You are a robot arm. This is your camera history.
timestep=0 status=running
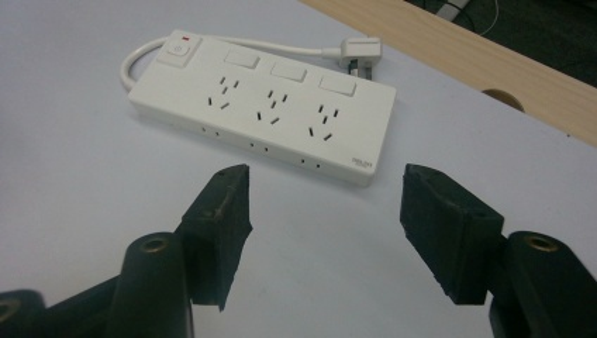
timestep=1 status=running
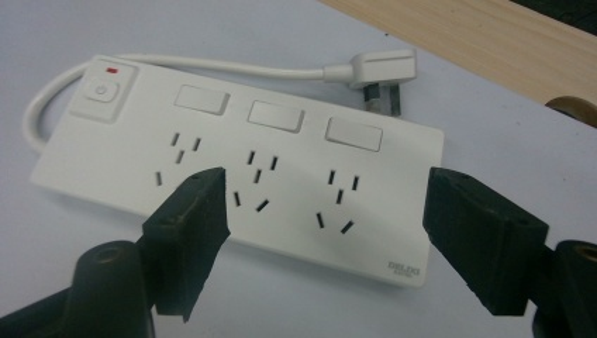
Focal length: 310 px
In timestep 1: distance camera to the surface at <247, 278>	16.6 cm
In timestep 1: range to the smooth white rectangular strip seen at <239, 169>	16.2 cm
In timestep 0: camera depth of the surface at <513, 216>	23.1 cm
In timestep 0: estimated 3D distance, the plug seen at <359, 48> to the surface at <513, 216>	18.1 cm
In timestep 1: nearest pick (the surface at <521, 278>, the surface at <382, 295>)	the surface at <521, 278>
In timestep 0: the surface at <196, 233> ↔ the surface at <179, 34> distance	26.7 cm
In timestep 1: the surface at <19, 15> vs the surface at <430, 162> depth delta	6.7 cm
